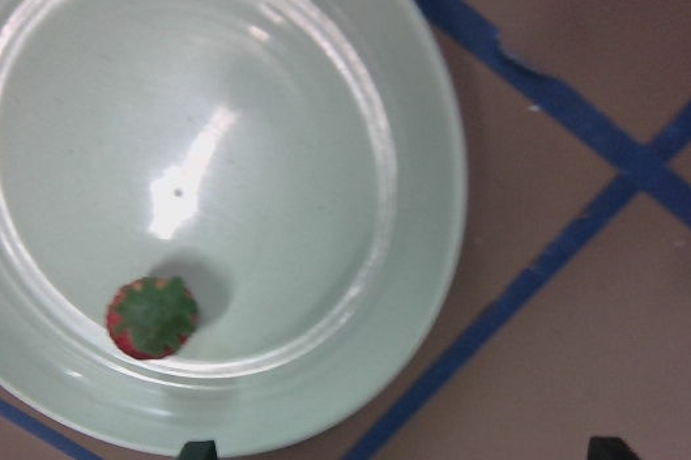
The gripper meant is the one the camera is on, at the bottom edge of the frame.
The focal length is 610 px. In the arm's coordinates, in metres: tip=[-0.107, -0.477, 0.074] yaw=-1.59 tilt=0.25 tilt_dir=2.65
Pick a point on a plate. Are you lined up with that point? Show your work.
Plate: at (251, 144)
Where the gripper would land: (411, 358)
Gap right in the picture ≈ -0.054 m
Gap up in the picture ≈ 0.066 m
Picture right, in the arm's axes = (cos(yaw), sin(yaw)) = (cos(-1.59), sin(-1.59)) = (-0.019, -1.000)
Picture up, in the arm's axes = (-sin(yaw), cos(yaw)) = (1.000, -0.019)
Move = gap right × picture right + gap up × picture up = -0.054 × (-0.019, -1.000) + 0.066 × (1.000, -0.019) = (0.067, 0.053) m
New position = tip + move = (-0.107, -0.477) + (0.067, 0.053) = (-0.040, -0.424) m
Length of the move = √(0.067² + 0.053²) = 0.085 m
Lined up (within 0.02 m)? 0.085 ≥ 0.02, so no
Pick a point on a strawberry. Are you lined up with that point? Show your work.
Strawberry: at (153, 311)
Where the gripper would land: (411, 358)
Gap right in the picture ≈ -0.087 m
Gap up in the picture ≈ 0.014 m
Picture right, in the arm's axes = (cos(yaw), sin(yaw)) = (cos(-1.59), sin(-1.59)) = (-0.019, -1.000)
Picture up, in the arm's axes = (-sin(yaw), cos(yaw)) = (1.000, -0.019)
Move = gap right × picture right + gap up × picture up = -0.087 × (-0.019, -1.000) + 0.014 × (1.000, -0.019) = (0.016, 0.087) m
New position = tip + move = (-0.107, -0.477) + (0.016, 0.087) = (-0.091, -0.390) m
Length of the move = √(0.016² + 0.087²) = 0.088 m
Lined up (within 0.02 m)? 0.088 ≥ 0.02, so no
